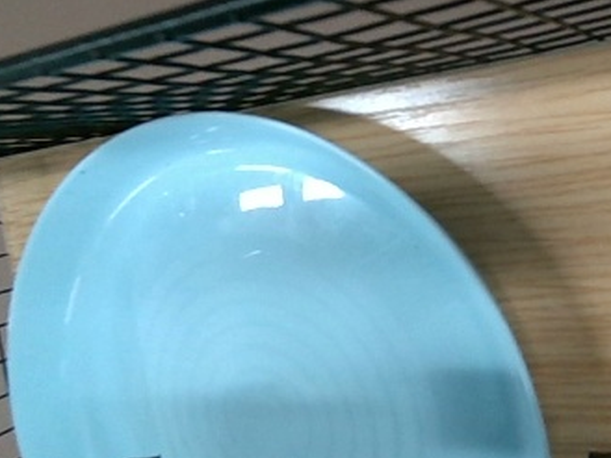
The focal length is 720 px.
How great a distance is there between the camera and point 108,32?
10.9 centimetres

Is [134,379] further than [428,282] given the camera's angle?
Yes

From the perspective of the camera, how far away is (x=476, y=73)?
0.172m

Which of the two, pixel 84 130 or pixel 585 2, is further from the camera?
pixel 84 130

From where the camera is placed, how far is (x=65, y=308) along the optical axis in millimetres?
243

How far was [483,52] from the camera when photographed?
15.9cm

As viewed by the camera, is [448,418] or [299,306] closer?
[448,418]

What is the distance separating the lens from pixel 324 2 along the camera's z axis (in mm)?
90

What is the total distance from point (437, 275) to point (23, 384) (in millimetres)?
143

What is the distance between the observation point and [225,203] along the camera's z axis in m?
0.212

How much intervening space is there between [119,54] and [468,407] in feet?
0.398

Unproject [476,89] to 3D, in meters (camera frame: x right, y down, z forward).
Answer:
(0.042, -0.035, 0.173)

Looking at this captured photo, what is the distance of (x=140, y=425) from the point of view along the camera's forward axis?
247 millimetres

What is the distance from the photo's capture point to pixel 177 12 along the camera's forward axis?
0.100 meters

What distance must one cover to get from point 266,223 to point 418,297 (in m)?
0.050

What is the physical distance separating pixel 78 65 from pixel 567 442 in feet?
0.463

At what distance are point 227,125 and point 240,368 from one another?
7.6cm

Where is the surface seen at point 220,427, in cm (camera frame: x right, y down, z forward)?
(-2.6, 6.2, 23.2)

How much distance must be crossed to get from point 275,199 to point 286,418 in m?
0.066

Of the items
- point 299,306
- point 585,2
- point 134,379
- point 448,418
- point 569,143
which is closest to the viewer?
point 585,2

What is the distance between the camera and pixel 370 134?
192 millimetres

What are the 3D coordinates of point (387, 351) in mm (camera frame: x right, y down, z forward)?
(22, 33, 193)

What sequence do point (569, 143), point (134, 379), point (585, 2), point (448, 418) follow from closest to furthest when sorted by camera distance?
point (585, 2), point (569, 143), point (448, 418), point (134, 379)
